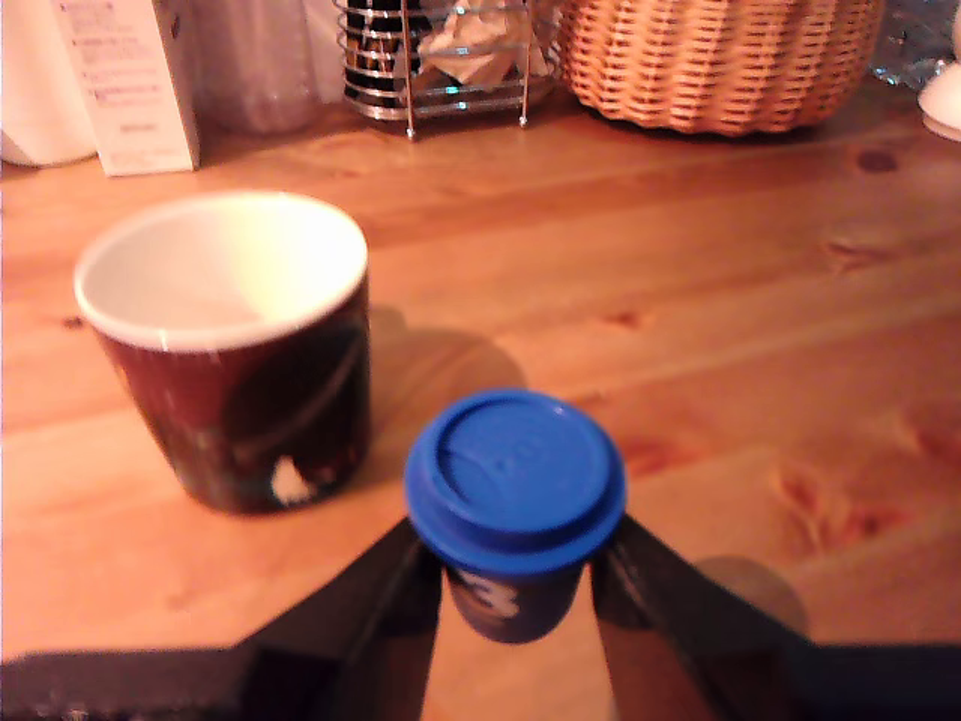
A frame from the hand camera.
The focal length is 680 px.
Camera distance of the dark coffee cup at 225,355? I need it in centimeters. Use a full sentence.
The distance from the camera to the dark coffee cup at 225,355 is 17.8 centimeters.

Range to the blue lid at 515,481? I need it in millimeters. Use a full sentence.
The blue lid at 515,481 sits 106 millimeters from the camera.

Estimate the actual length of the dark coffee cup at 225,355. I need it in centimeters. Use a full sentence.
Along its longest axis, the dark coffee cup at 225,355 measures 10.7 centimeters.

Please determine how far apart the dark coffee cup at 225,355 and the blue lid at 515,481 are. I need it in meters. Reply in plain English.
Straight-line distance, the dark coffee cup at 225,355 to the blue lid at 515,481: 0.103 meters.

